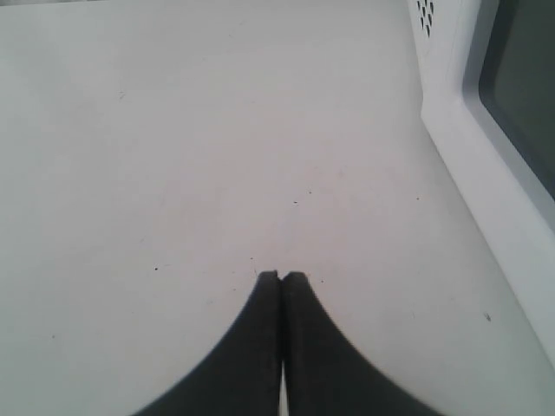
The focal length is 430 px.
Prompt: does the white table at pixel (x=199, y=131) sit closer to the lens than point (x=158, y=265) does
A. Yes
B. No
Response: B.

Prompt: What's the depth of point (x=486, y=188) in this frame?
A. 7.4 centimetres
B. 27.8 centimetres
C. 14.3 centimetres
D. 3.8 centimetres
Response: B.

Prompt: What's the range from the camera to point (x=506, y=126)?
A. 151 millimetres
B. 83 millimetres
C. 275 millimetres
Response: C.

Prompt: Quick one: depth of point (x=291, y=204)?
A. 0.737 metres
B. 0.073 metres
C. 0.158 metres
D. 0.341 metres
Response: D.

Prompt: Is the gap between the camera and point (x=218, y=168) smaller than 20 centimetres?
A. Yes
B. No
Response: B.

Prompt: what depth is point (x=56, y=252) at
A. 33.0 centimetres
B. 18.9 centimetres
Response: A.

